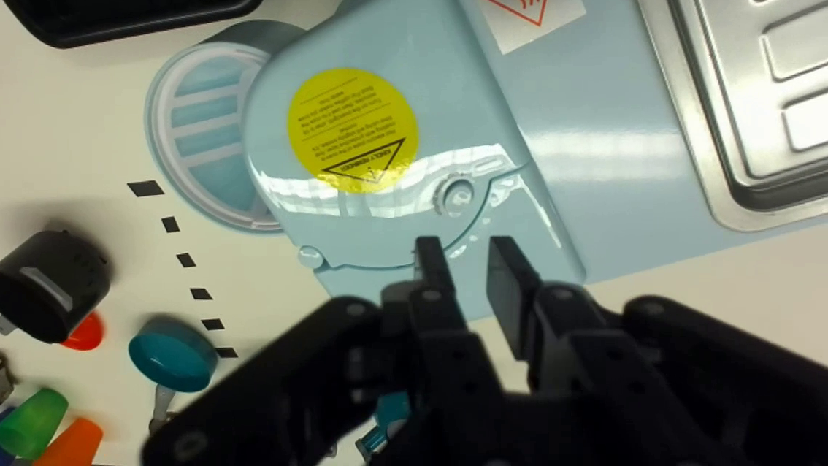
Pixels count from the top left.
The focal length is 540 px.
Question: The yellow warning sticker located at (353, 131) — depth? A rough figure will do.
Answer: Somewhere near 25 cm.

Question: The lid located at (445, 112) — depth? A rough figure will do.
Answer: Somewhere near 24 cm.

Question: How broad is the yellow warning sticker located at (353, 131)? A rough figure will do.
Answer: 6 cm, roughly.

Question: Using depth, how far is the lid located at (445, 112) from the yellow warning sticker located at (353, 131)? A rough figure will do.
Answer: They're about 4 cm apart.

